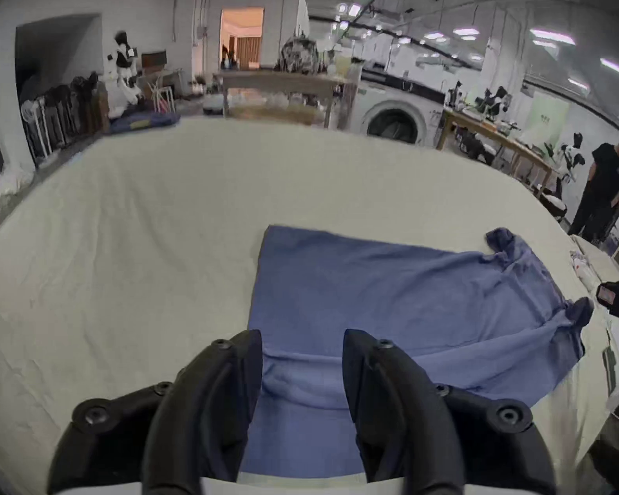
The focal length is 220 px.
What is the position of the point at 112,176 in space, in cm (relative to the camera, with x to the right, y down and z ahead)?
(-45.6, -15.9, 36.4)

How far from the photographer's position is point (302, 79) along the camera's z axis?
3.620ft

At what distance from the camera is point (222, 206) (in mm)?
351

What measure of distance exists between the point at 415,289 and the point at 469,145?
14.740 ft

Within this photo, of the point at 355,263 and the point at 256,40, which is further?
the point at 256,40

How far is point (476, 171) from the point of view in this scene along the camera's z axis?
2.514ft

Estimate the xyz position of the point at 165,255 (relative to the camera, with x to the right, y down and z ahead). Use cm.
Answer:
(-19.3, 1.4, 26.1)

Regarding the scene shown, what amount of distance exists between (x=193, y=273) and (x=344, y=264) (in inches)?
7.76

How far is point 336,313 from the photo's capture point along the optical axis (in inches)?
9.92

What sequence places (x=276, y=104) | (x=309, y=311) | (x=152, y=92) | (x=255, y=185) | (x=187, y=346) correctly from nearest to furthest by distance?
(x=187, y=346) < (x=309, y=311) < (x=255, y=185) < (x=276, y=104) < (x=152, y=92)

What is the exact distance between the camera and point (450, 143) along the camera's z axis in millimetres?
3950

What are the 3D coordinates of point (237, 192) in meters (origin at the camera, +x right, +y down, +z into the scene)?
(-0.131, -0.100, 0.386)

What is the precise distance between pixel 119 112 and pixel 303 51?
2893 millimetres

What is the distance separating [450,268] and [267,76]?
4.531ft

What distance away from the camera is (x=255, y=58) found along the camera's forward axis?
4.236 m

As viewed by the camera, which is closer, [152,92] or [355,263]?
[355,263]

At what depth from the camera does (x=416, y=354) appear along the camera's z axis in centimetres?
22.2

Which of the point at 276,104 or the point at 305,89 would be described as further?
the point at 276,104

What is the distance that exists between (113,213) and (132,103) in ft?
11.410

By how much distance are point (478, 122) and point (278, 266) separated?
184.9cm

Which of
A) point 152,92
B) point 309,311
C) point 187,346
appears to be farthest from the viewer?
point 152,92

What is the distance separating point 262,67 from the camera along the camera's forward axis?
4.064 ft

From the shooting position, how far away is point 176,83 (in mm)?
3686
